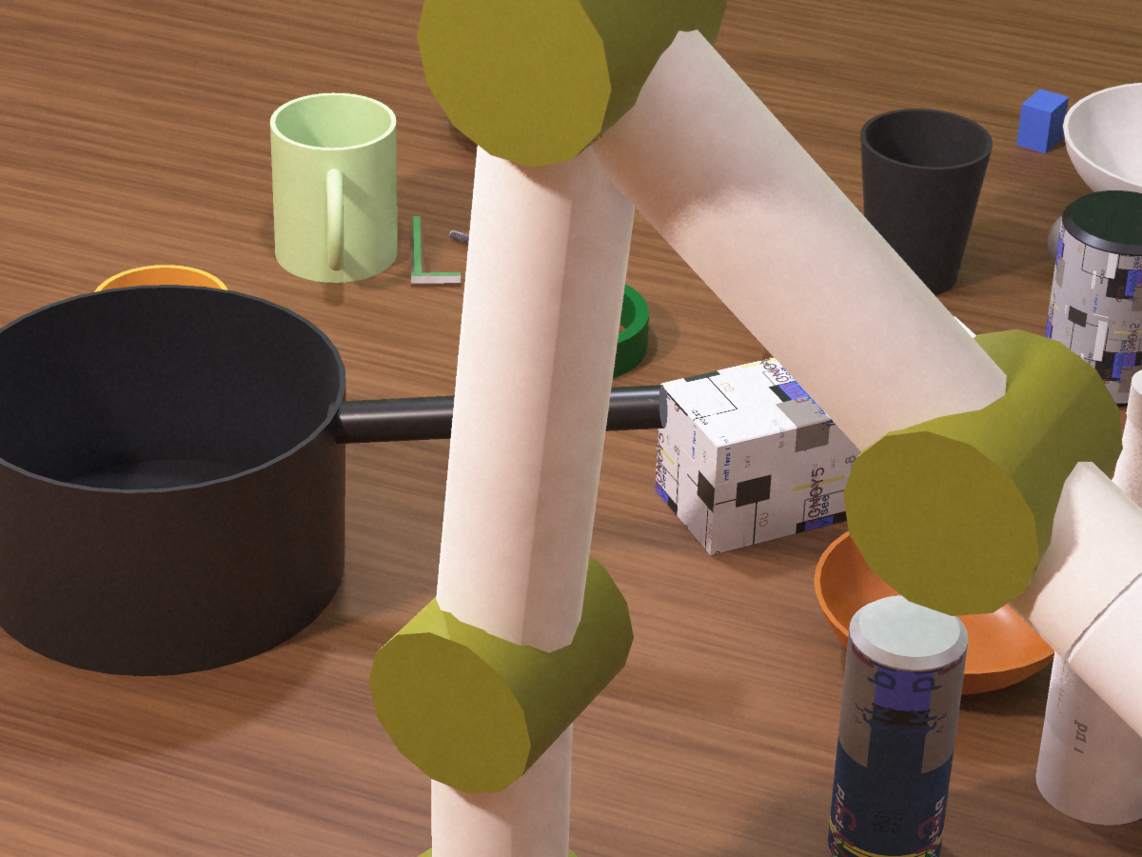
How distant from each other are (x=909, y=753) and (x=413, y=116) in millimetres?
826

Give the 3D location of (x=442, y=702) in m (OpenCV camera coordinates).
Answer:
(-0.052, 0.110, 1.104)

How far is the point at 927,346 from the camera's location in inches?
38.73

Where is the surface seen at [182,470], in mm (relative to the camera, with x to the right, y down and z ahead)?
(-218, 24, 1541)

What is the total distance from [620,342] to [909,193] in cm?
20.7

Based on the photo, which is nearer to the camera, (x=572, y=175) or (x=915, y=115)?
(x=572, y=175)

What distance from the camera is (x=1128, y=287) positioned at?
62.20 inches

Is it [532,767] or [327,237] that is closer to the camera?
[532,767]

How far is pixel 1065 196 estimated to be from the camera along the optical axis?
1.849m

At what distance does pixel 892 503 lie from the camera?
3.289ft

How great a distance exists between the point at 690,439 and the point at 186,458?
0.951 ft

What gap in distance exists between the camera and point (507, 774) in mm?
1104

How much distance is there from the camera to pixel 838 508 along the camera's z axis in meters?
1.516

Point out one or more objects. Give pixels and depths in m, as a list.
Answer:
- cup (924,187): 1.677 m
- hex key (419,261): 1.738 m

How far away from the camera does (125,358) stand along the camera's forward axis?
4.955ft

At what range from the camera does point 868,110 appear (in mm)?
1949

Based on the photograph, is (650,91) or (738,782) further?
(738,782)

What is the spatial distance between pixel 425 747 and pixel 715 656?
0.326m
